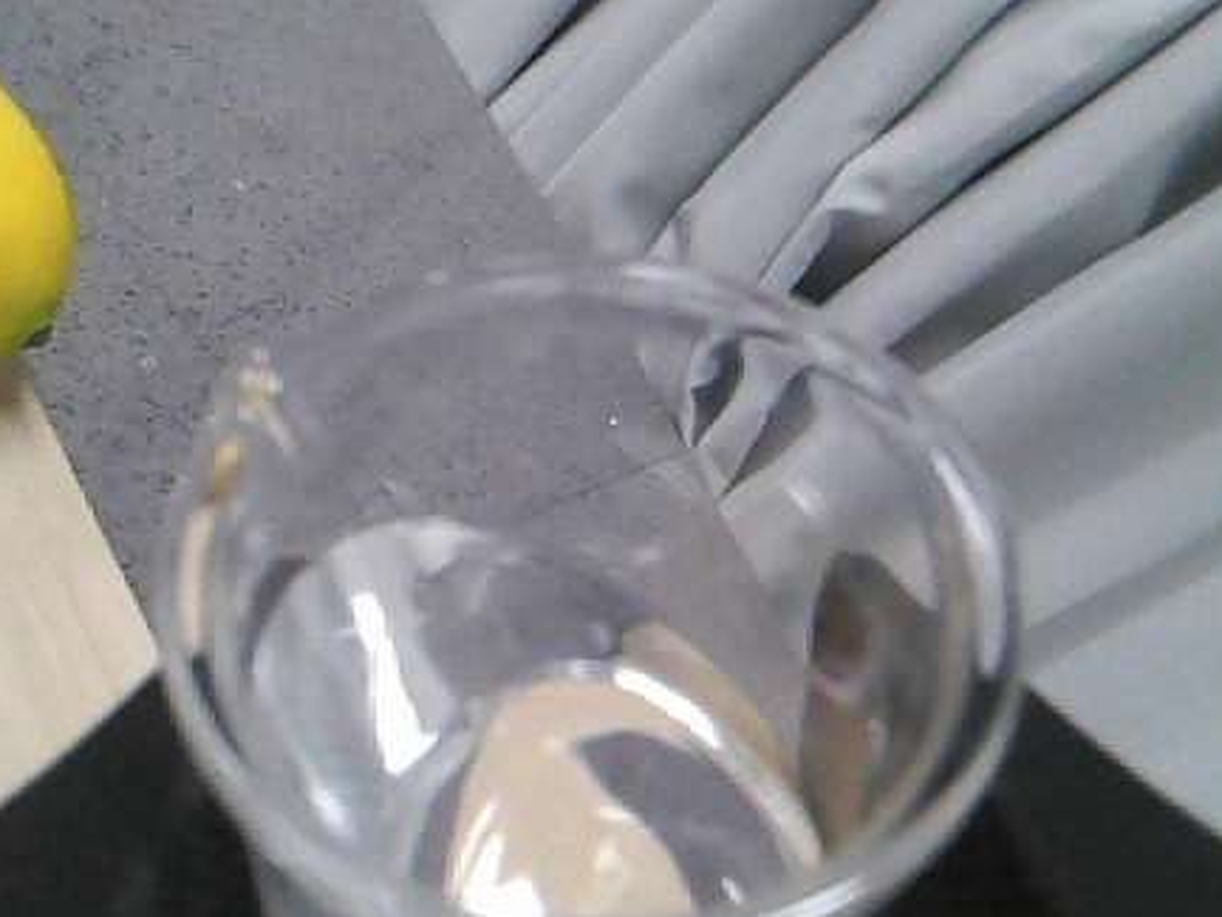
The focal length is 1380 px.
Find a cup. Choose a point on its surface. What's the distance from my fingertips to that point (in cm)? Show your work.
Where the fingertips would meet: pixel (595, 657), depth ≈ 11.7 cm
Cup: pixel (586, 609), depth ≈ 12.2 cm
Ahead = object depth − fingertip depth = 12.2 − 11.7 = 0.5 cm
Right of the fingertips ≈ -0.1 cm
Down from the fingertips ≈ -0.3 cm
Total distance = √(ahead² + right² + down²) = √(0.5² + (-0.1)² + (-0.3)²) = 0.6 cm
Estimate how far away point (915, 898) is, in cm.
9.0
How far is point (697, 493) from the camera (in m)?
0.113
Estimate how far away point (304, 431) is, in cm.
9.8
